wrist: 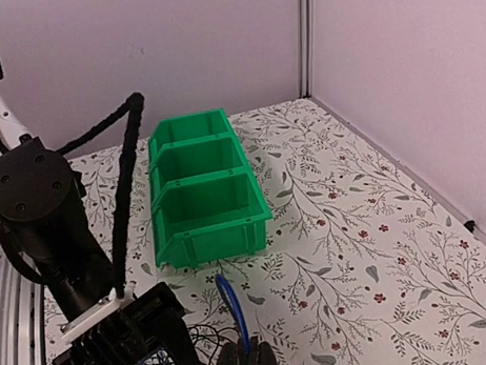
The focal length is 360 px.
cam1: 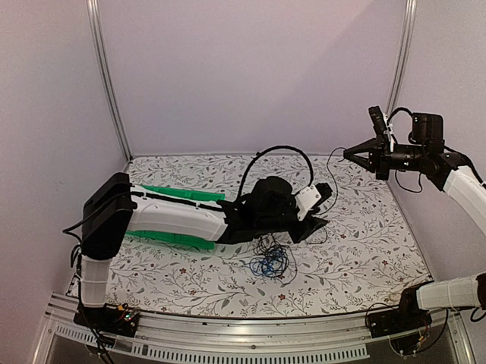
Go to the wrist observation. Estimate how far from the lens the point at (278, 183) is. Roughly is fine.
69 cm
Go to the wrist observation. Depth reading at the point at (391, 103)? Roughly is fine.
70 cm
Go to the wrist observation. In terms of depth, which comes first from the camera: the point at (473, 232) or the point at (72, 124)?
The point at (473, 232)
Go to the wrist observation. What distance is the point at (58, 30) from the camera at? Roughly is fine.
69 cm
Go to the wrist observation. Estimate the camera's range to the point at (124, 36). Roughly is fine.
76 cm
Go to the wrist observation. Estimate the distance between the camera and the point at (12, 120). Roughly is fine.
29 cm
